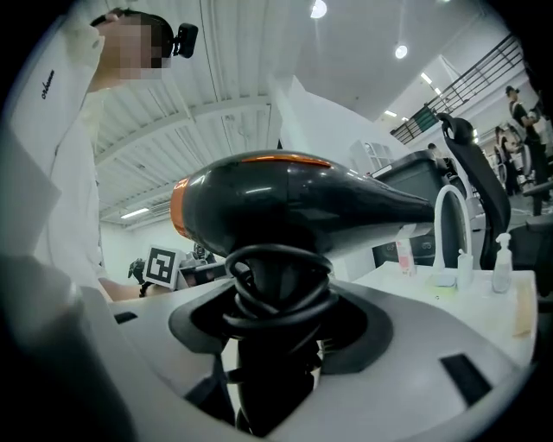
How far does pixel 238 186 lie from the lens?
0.069m

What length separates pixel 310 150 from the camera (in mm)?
805

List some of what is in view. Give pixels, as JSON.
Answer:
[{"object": "cord", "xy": [276, 285]}]

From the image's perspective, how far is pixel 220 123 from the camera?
167.5 cm

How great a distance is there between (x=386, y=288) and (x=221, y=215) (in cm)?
69.4

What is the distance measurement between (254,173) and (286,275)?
0.063 meters

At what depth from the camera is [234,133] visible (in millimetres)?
1982

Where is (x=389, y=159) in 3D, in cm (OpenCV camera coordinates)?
(200.0, -104.7, 180.7)

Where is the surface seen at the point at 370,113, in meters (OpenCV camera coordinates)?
(3.292, -3.707, 3.319)

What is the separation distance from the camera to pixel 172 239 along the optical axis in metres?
3.722

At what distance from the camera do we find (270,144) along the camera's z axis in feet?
7.184

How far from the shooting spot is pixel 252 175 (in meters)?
0.068

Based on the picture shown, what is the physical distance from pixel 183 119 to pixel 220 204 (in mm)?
2065

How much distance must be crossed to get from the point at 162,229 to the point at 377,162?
6.138 meters

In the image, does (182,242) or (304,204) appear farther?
(182,242)

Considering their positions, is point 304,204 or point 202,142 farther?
point 202,142

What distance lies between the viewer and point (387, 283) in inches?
18.10

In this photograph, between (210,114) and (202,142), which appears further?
(202,142)
